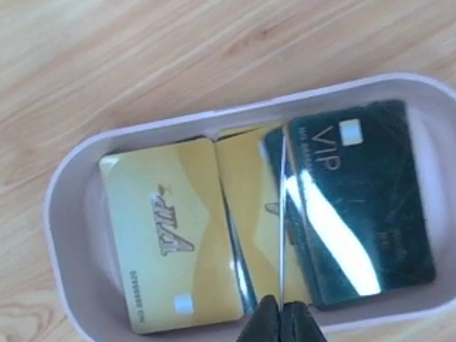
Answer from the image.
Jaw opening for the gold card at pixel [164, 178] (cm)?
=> 5.5
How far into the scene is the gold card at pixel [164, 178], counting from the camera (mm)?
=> 286
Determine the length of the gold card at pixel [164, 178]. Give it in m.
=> 0.085
